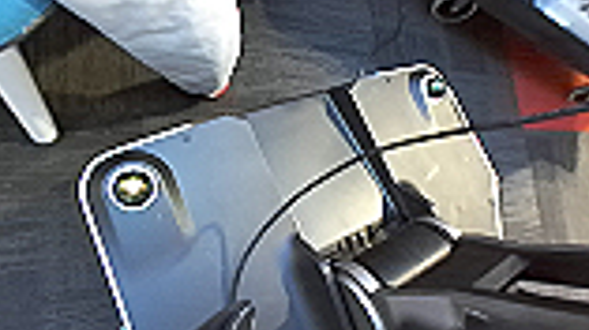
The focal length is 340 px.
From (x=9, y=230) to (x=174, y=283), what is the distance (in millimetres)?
375

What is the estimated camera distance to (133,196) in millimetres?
388

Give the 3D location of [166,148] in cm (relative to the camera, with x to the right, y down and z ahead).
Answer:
(-16.5, -2.2, 43.3)

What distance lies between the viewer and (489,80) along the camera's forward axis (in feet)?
3.88

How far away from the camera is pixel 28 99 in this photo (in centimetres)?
51.1

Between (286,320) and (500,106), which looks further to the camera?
(500,106)

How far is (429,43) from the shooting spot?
1.09 m

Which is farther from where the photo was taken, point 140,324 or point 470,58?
point 470,58

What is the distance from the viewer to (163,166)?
421mm

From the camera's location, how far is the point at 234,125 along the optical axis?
47.8 cm

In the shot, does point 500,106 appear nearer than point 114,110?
No

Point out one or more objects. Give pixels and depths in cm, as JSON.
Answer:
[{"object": "pale sofa leg", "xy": [24, 95], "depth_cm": 50.3}]

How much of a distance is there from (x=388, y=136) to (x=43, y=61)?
0.65 metres

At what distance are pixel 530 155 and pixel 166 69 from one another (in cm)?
123.2

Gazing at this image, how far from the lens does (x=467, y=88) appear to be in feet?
3.70

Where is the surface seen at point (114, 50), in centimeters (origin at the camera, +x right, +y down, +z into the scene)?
(-36.4, -23.1, 68.0)

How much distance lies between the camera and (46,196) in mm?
580

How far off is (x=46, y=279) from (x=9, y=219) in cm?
11.9
